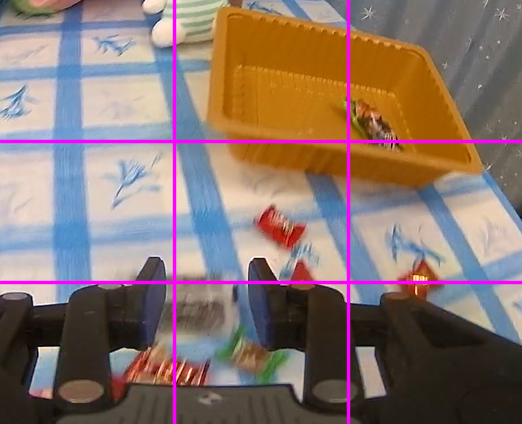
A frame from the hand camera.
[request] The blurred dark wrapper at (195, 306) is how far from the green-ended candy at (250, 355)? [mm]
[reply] 51 millimetres
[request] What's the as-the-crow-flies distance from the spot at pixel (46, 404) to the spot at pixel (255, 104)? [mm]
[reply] 435 millimetres
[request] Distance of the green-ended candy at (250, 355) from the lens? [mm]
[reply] 286 millimetres
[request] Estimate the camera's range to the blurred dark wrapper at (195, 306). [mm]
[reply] 291 millimetres
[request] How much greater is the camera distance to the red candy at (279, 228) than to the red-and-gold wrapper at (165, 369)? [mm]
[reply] 90 millimetres
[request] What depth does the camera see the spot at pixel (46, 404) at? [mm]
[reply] 58 millimetres
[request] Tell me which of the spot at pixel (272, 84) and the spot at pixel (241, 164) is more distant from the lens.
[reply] the spot at pixel (272, 84)
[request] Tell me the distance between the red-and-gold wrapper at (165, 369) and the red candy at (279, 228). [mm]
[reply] 148 millimetres
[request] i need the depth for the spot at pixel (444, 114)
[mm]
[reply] 451 millimetres
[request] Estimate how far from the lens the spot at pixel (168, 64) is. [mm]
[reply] 484 millimetres
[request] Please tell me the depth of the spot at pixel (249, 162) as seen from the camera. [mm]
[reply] 412 millimetres
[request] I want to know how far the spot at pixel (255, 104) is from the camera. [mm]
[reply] 466 millimetres
